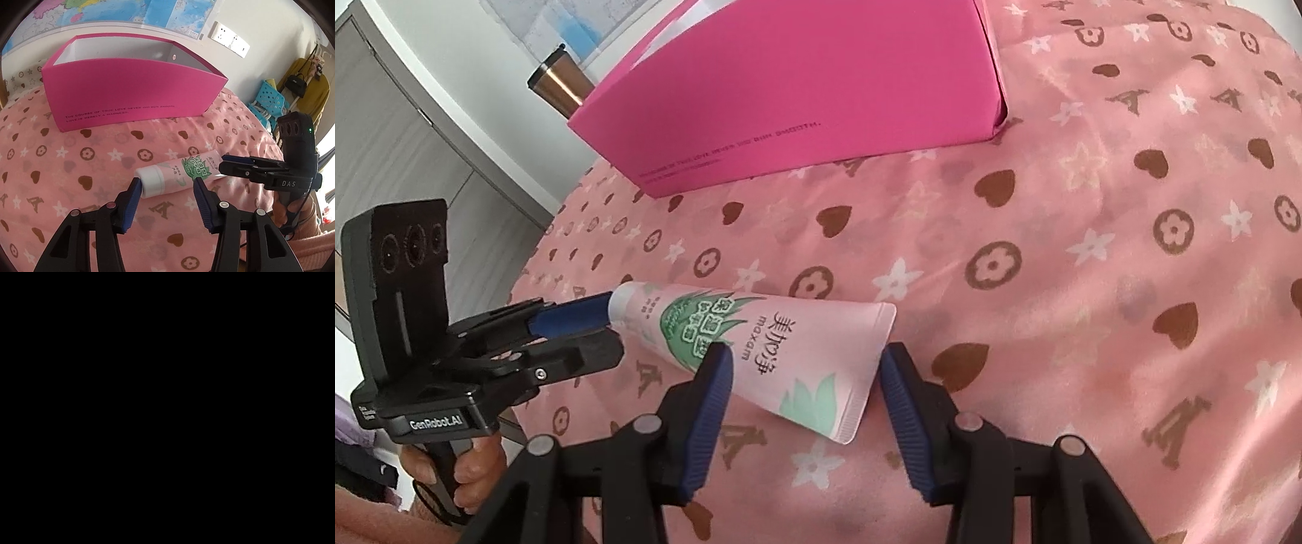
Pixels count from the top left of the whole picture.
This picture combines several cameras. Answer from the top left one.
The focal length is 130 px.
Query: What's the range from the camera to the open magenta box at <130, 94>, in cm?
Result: 15.7
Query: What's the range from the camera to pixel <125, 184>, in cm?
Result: 14.0
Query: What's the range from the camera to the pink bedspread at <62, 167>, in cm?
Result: 12.0
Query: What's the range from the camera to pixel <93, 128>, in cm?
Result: 16.9
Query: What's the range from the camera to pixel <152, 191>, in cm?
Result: 11.9
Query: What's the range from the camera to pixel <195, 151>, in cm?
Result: 20.7
